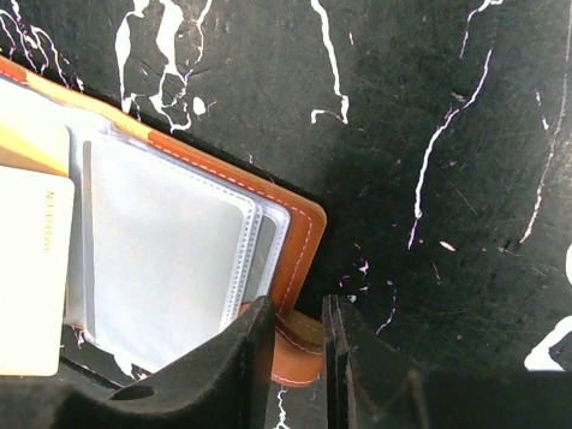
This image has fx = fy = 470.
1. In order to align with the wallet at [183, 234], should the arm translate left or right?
left
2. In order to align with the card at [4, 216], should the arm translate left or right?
left
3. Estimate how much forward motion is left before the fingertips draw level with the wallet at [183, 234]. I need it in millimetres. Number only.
13
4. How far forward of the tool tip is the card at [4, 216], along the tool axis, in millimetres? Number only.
22
